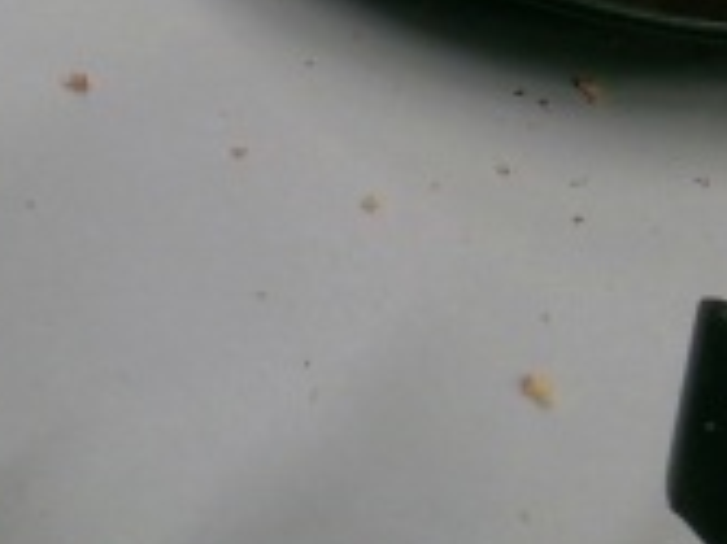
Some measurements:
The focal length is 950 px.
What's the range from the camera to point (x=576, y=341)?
The camera sees point (x=576, y=341) at a depth of 16 cm.
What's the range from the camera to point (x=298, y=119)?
The camera sees point (x=298, y=119) at a depth of 17 cm.
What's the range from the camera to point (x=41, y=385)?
The camera sees point (x=41, y=385) at a depth of 13 cm.
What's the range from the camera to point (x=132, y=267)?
The camera sees point (x=132, y=267) at a depth of 14 cm.
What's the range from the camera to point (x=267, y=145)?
The camera sees point (x=267, y=145) at a depth of 17 cm.
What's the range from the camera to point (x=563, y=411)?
The camera sees point (x=563, y=411) at a depth of 15 cm.
